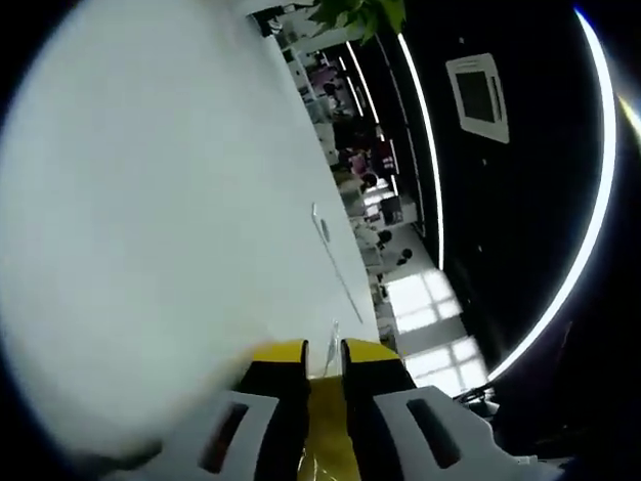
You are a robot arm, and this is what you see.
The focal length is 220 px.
For the surface at (x=409, y=336) and the surface at (x=476, y=94), which is farther from the camera? Answer: the surface at (x=409, y=336)
Quick one: the surface at (x=392, y=253) nearer the lens than the surface at (x=377, y=255)? Write 1 for yes and 0 for no. Answer: 0
What's the depth of the surface at (x=281, y=236) in this frame? Answer: 0.6 feet
What is the distance between the camera and the surface at (x=211, y=71)? Answer: 0.4 feet
Report the depth value at the surface at (x=151, y=152). Answer: 0.2 feet
